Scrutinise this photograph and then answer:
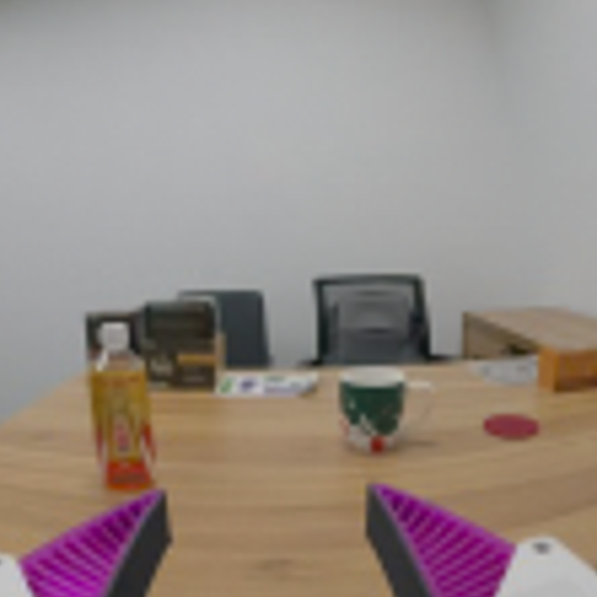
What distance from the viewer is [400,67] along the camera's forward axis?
1.98 meters

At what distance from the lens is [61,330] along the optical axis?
2.00 m

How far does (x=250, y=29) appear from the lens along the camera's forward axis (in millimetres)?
1916

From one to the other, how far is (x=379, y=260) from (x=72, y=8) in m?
1.99

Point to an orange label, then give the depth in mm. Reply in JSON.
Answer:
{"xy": [121, 411], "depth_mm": 454}

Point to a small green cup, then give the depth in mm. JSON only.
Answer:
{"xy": [379, 406], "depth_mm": 568}

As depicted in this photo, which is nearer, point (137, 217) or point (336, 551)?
point (336, 551)

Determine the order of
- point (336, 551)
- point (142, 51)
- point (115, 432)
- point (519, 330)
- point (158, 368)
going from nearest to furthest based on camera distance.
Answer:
point (336, 551), point (115, 432), point (158, 368), point (519, 330), point (142, 51)

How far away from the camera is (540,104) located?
1.74m

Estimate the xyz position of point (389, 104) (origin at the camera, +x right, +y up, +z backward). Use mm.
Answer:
(424, 882, -1992)

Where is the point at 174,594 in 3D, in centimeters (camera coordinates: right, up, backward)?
(-9.2, -22.7, -29.9)

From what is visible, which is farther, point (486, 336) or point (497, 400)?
point (486, 336)

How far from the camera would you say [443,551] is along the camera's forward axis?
0.333 feet

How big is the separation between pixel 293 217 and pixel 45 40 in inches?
61.89

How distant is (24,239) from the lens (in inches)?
76.61

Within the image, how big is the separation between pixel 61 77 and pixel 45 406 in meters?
1.83

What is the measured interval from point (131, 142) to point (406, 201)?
1.26 m

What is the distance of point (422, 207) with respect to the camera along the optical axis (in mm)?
2047

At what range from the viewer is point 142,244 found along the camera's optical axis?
6.518 feet
